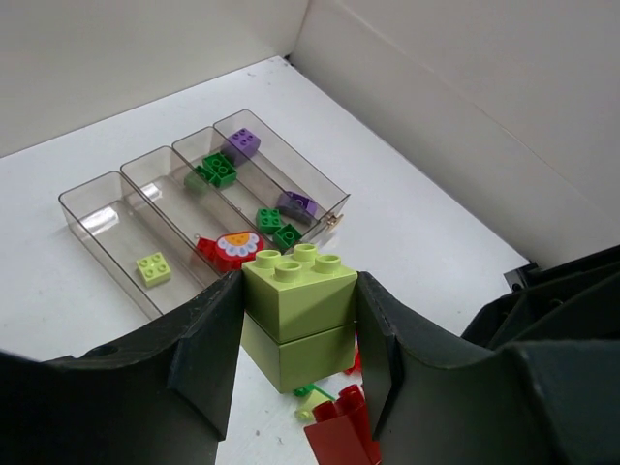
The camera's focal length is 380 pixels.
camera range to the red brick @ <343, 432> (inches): 5.9
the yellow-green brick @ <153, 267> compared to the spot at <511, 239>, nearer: yellow-green brick @ <153, 267>
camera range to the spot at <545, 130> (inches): 25.2
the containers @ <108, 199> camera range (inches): 20.0
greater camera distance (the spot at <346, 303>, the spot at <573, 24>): spot at <573, 24>
